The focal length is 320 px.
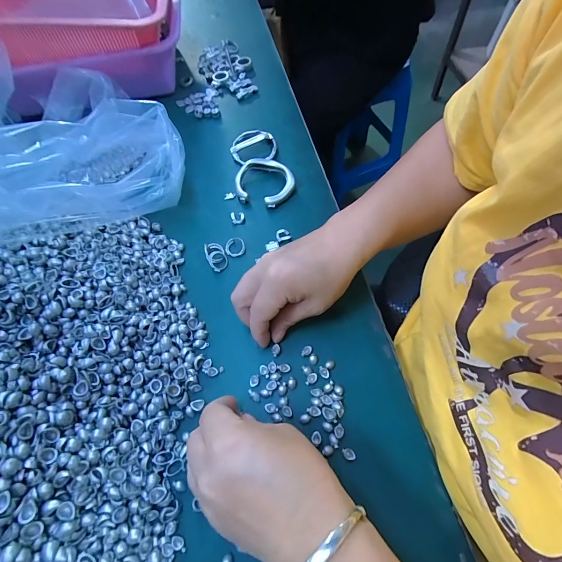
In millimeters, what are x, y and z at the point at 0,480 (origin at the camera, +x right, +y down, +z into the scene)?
(-184, 131, 213)

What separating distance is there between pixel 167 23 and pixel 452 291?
45.1 cm

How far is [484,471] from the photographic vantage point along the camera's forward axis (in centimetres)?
16.5

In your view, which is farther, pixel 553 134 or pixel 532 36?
pixel 532 36

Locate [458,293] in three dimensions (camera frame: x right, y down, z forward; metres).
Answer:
(0.105, 0.008, 0.192)

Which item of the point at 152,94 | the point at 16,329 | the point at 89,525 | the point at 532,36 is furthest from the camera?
the point at 152,94

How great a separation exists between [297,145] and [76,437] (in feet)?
1.272

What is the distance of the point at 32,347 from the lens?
0.284 meters

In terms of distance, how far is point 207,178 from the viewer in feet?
1.368

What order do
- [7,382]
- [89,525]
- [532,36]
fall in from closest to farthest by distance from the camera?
[532,36]
[89,525]
[7,382]

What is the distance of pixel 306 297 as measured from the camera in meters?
0.262

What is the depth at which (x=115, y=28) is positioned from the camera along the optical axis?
39.7cm

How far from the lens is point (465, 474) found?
179 millimetres

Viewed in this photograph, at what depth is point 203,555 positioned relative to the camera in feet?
0.751

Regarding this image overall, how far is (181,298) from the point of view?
0.331m

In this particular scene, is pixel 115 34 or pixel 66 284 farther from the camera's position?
pixel 115 34

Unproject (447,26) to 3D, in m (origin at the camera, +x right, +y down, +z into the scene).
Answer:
(0.862, -1.318, 1.681)

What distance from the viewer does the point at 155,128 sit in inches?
14.97

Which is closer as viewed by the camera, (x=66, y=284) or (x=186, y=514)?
(x=186, y=514)

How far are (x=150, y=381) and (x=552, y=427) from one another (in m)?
0.270

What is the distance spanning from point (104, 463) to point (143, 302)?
13.5 centimetres

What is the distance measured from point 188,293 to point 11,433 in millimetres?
171

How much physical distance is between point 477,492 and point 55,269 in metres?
0.362
